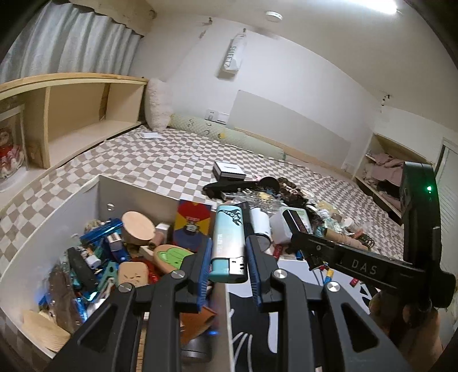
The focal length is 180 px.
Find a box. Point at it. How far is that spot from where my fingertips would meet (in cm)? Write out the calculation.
Where the fingertips would meet: at (226, 242), depth ~ 13.1 cm
Box: at (223, 171), depth ~ 68.2 cm
Forward = object depth - fingertip depth = 68.2 - 13.1 = 55.1 cm
Right of the fingertips ~ -1.4 cm
Down from the fingertips ~ -13.3 cm
Straight-line distance = sqrt(forward**2 + right**2 + down**2) = sqrt(55.1**2 + (-1.4)**2 + (-13.3)**2) = 56.7 cm
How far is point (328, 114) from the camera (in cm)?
120.4
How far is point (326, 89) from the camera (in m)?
1.091
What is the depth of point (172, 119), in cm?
109.9
